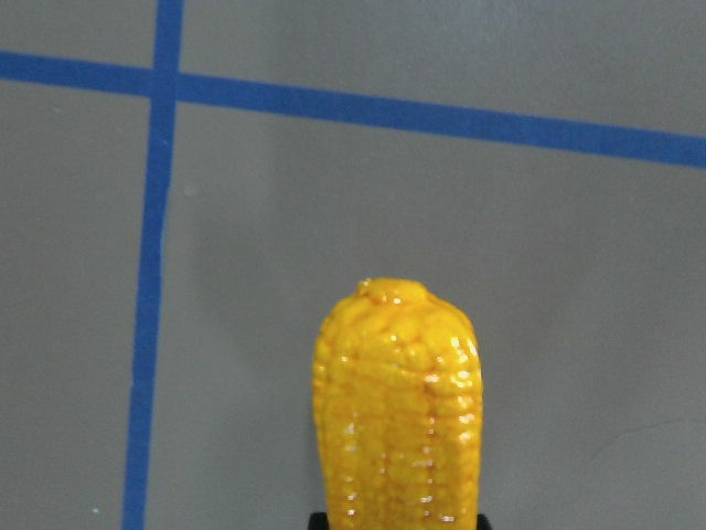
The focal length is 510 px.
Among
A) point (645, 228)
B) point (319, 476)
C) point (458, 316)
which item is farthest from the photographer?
point (319, 476)

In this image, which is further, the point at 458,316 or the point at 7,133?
the point at 7,133

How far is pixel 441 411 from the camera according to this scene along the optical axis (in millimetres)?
138

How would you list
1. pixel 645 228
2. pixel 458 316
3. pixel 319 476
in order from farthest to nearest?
pixel 319 476, pixel 645 228, pixel 458 316

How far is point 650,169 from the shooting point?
0.179 metres

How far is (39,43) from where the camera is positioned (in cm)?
19.0

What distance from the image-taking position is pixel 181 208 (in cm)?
19.5

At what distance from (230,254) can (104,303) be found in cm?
5.6

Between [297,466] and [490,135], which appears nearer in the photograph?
[490,135]

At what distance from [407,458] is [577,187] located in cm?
11.2

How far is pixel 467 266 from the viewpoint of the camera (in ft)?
0.621

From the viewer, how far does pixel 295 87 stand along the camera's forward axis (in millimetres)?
185

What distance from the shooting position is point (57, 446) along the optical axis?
0.701 ft

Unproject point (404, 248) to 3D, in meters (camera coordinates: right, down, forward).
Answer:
(0.019, -0.005, 0.190)

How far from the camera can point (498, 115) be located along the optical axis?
181 mm

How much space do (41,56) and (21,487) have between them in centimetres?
17.8

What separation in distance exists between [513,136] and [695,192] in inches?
2.63

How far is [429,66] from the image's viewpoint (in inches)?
7.11

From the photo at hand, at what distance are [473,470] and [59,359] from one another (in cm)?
16.9

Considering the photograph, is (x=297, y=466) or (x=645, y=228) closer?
(x=645, y=228)

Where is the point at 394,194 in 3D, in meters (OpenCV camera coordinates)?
(0.015, -0.025, 0.188)

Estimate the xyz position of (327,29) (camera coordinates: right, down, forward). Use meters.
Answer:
(-0.009, -0.083, 0.181)

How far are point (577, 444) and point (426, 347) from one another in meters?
0.097
